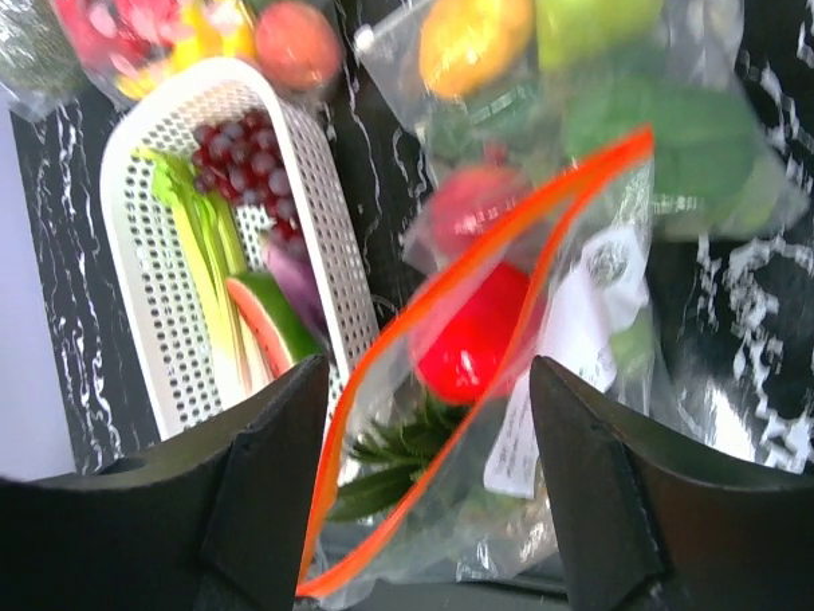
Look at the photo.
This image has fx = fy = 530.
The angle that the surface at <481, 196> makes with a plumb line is 66°.
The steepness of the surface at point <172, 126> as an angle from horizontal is 70°.
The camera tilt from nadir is 32°.
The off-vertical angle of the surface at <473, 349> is 68°.
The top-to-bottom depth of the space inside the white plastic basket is 8.2 centimetres.
